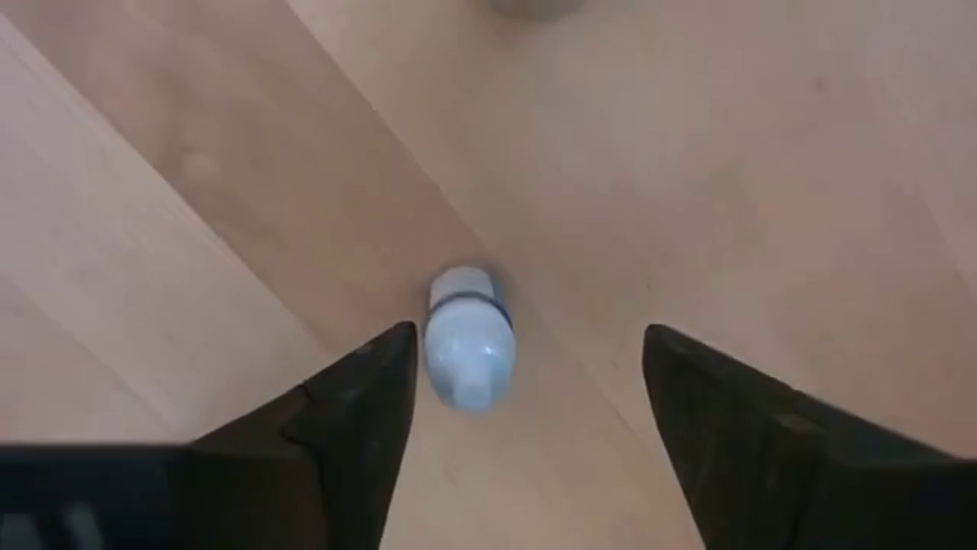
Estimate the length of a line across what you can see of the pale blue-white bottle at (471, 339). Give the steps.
Physical size ~ 1.7 cm
Edge pixels: (423, 339), (515, 339)
Size in pixels = 515 - 423 = 92 px
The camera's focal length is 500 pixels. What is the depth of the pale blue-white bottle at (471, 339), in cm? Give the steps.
Depth = focal length * physical size / size in pixels = 500 * 1.7 / 92 = 9.2 cm
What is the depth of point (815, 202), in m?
0.123
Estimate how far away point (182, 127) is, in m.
0.113
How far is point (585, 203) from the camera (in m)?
0.121
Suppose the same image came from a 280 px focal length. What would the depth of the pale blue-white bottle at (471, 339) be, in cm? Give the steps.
Depth = focal length * physical size / size in pixels = 280 * 1.7 / 92 = 5.2 cm
